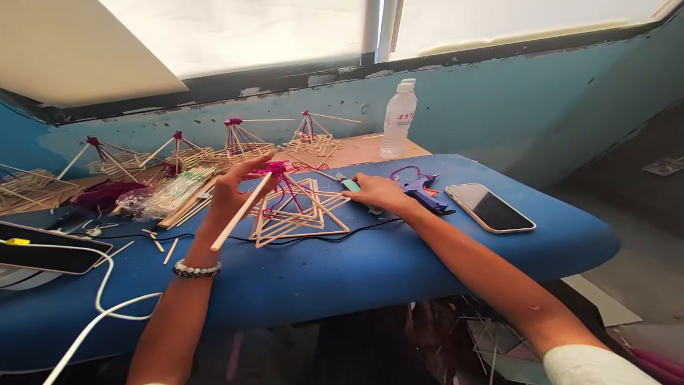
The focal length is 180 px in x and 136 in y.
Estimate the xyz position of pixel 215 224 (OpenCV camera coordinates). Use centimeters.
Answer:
(-17.3, 5.7, 22.9)

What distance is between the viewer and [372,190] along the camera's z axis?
0.350 meters

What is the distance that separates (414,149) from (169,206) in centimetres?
70.0

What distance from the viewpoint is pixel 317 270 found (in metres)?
0.283

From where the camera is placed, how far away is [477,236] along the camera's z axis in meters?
0.352

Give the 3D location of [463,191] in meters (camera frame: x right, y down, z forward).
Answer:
(0.249, -0.001, 0.429)

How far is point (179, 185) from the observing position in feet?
1.351

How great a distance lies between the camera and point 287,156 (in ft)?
2.067

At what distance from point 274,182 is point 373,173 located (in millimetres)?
322

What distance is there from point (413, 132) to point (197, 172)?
88.8cm

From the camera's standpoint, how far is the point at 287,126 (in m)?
0.681

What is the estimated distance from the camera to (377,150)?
0.626m

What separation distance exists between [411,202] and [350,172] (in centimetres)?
23.5

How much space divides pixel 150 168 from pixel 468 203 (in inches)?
39.25

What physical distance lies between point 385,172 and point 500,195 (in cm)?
24.0

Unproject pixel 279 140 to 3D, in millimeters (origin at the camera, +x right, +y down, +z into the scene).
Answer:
(-255, -277, 726)

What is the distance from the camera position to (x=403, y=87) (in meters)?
0.444

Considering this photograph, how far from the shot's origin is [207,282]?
22.6 cm
